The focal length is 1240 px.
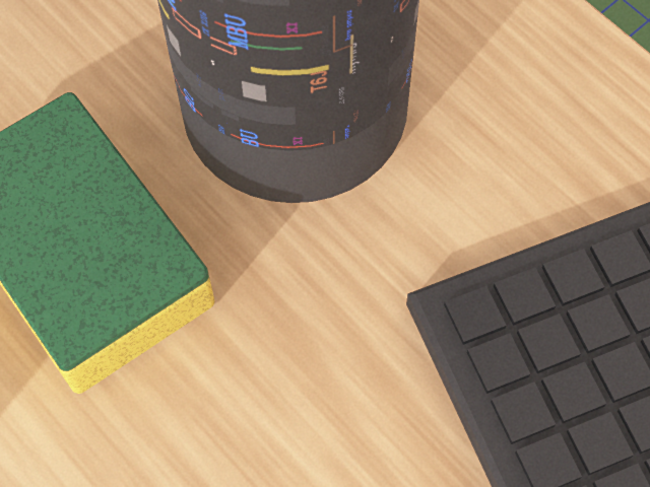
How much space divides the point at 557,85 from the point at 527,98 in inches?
0.53

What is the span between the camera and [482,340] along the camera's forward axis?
1.399ft

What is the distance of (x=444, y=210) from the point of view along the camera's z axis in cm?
46.3

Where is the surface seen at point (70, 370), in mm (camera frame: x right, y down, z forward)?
(-85, 42, 413)

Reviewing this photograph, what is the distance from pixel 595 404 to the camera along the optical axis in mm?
413

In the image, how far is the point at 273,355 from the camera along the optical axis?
17.30 inches

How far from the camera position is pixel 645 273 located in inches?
17.17

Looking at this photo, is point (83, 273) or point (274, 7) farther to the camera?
point (83, 273)

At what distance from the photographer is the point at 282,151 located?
43.0cm

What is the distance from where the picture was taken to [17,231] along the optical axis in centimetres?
42.7

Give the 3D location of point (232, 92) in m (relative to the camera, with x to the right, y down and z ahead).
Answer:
(-0.030, -0.049, 0.403)

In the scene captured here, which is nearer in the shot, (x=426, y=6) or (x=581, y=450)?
(x=581, y=450)

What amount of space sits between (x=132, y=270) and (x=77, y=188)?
38 mm

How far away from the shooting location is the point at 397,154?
47.4 cm

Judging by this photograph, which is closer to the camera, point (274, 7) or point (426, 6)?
point (274, 7)

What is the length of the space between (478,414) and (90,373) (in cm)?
13.2

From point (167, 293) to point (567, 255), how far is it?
0.460ft
